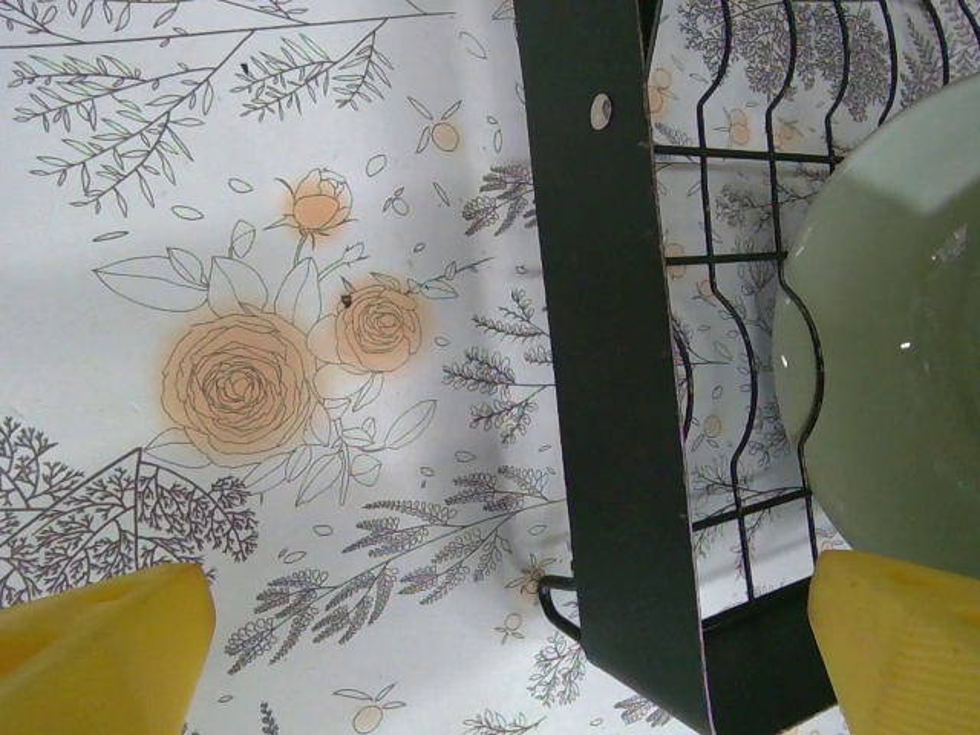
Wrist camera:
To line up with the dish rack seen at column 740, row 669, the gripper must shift right.
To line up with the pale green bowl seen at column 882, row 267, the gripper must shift right.
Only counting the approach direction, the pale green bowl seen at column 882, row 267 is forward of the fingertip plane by 14.3 centimeters.
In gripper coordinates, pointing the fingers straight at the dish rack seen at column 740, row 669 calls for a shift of 6.8 centimeters to the right and 8.0 centimeters down.
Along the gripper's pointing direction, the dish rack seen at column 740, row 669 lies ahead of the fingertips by 4.5 centimeters.
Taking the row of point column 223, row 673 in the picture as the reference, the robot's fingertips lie above it.
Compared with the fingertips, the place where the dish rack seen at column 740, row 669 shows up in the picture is lower.
